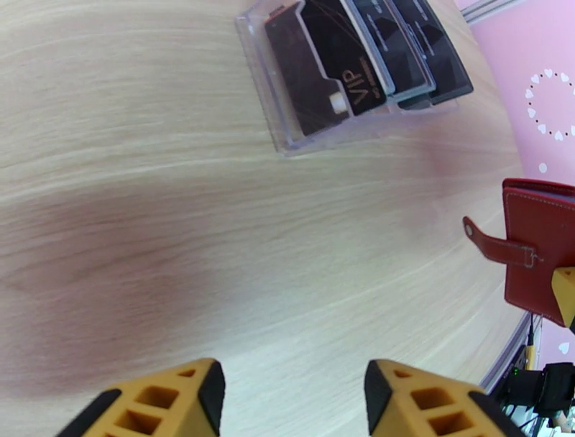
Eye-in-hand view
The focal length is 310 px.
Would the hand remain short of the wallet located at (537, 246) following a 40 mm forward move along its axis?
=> yes
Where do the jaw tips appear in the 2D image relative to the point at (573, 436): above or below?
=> In the 2D image, the jaw tips are above the point at (573, 436).
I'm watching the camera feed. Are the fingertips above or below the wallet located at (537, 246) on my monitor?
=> The fingertips appear below the wallet located at (537, 246) in the 2D image.
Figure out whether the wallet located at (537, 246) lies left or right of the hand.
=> It's right for the wallet located at (537, 246).
